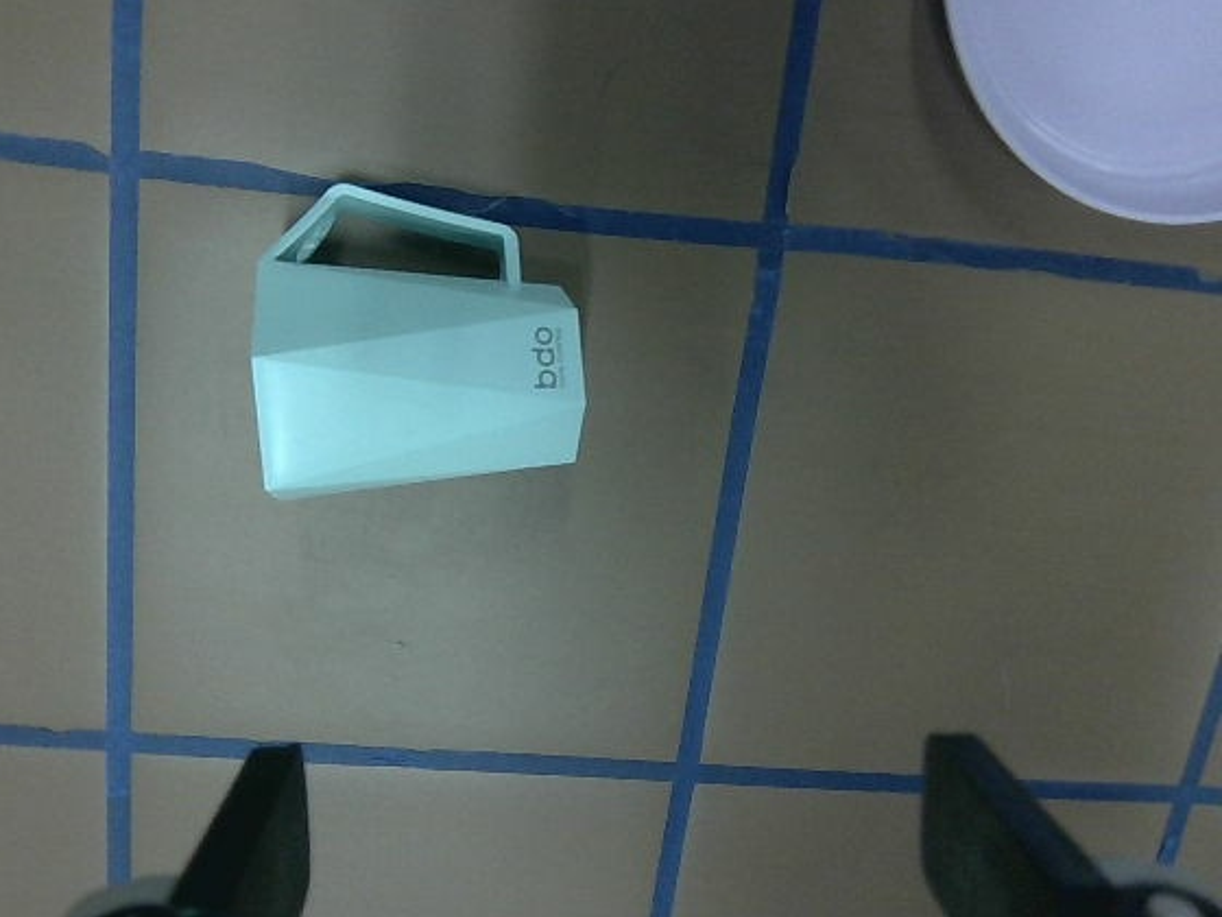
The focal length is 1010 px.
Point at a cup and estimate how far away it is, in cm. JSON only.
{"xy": [417, 387], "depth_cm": 32.0}
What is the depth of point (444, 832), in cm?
44.5
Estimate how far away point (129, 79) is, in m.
0.36
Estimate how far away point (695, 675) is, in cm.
43.5
